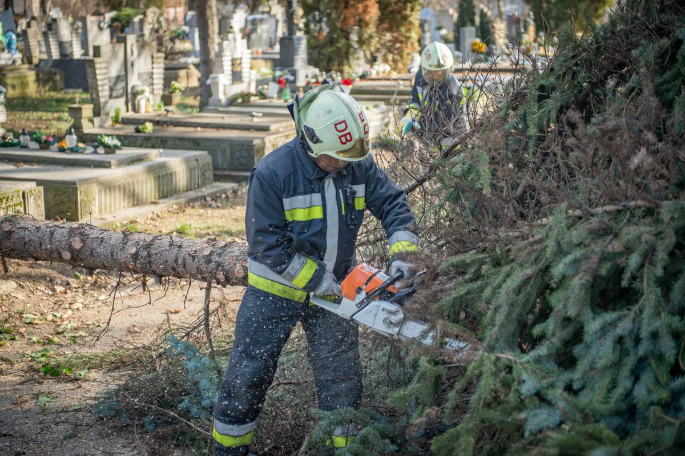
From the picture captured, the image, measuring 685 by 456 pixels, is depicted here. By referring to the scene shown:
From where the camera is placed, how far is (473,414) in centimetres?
239

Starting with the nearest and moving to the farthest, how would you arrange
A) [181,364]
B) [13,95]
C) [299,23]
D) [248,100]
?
[181,364], [248,100], [13,95], [299,23]

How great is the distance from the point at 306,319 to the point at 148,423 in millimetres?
1238

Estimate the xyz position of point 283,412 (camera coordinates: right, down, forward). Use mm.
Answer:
(-323, 1008, 3885)

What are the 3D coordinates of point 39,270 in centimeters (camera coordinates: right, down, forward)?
(-280, 40, 657)

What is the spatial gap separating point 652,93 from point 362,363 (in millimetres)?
2134

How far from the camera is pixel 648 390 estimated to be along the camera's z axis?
2.19m

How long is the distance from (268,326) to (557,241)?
4.83 feet

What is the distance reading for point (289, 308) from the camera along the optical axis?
334cm

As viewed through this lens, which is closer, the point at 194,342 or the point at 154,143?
the point at 194,342

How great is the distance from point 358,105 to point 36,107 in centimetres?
1511

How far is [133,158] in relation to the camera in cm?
884

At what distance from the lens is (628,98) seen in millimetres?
2992

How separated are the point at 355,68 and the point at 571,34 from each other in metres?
16.9

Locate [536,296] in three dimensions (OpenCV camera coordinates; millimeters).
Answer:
(685, 242, 2514)

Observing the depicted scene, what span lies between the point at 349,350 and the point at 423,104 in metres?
1.60

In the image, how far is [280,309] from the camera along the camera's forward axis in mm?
3332

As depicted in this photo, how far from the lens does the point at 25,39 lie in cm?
2009

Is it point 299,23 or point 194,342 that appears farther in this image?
point 299,23

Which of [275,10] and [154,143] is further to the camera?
[275,10]

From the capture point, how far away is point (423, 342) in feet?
9.17

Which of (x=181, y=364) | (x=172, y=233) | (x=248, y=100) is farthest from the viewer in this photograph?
(x=248, y=100)

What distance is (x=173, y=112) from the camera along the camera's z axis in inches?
514
